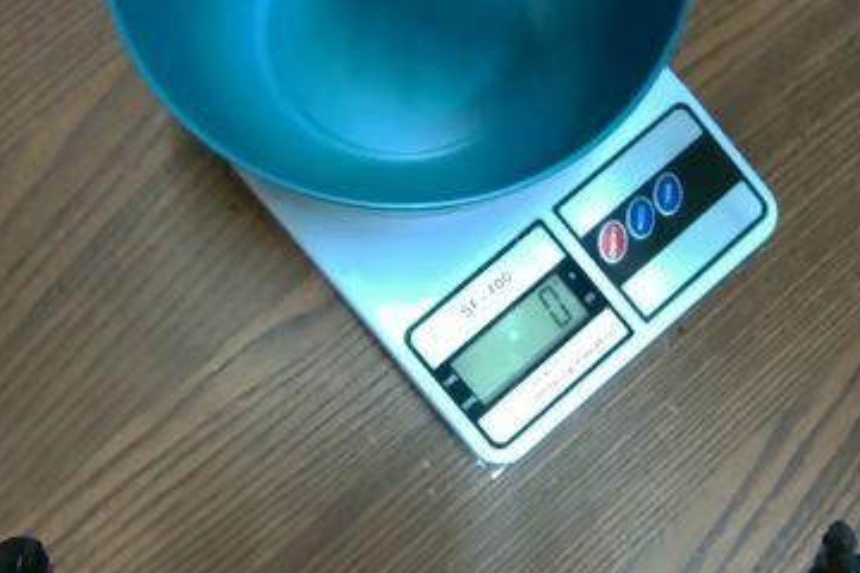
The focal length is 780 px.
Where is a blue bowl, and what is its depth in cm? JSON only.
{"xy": [402, 70], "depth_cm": 27.6}
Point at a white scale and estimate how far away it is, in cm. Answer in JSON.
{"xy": [514, 292], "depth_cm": 28.5}
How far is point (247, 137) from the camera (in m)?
0.245
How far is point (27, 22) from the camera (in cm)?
31.4
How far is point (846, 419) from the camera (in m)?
0.303
